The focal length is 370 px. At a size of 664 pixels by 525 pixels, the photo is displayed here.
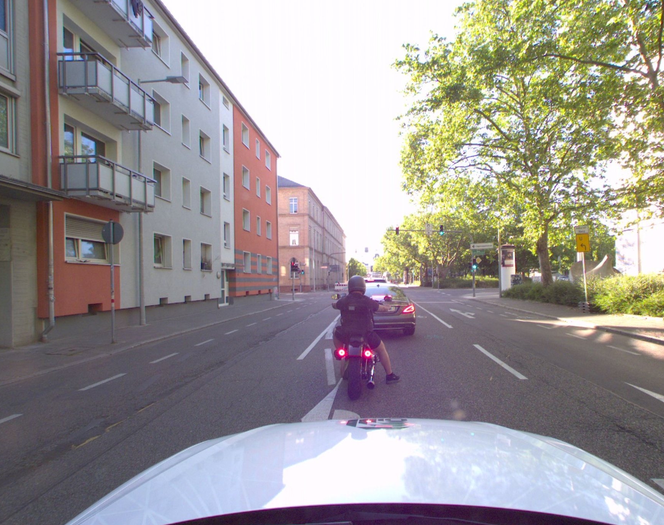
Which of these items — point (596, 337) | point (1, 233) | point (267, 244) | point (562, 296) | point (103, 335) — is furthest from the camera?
point (267, 244)

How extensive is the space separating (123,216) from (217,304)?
8284mm

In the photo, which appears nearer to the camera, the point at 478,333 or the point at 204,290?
the point at 478,333

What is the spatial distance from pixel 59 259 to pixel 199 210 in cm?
836

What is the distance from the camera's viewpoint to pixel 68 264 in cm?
1113

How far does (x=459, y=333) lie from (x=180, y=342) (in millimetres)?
7637

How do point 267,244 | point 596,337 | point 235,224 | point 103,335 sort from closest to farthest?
point 596,337 < point 103,335 < point 235,224 < point 267,244

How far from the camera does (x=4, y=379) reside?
7047mm

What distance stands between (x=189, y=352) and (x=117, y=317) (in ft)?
18.9

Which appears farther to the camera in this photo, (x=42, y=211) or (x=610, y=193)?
(x=610, y=193)

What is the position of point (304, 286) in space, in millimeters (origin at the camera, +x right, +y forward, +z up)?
(-3325, 49196, -3182)

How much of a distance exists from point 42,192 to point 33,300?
273 cm

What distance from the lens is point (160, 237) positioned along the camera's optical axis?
1625 cm

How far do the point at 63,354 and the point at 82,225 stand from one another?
181 inches

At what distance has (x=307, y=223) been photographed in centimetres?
4950

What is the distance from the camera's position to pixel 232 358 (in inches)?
310

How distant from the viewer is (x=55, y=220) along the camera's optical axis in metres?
10.8

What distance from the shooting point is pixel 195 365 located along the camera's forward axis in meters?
7.42

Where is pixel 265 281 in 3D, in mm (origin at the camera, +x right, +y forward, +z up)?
(-4843, 28780, -1471)

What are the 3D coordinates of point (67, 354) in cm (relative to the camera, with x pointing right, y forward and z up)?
(-592, 908, -208)

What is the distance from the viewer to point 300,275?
49246 mm

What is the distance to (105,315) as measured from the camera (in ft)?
41.8

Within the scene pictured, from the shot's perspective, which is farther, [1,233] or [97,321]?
[97,321]
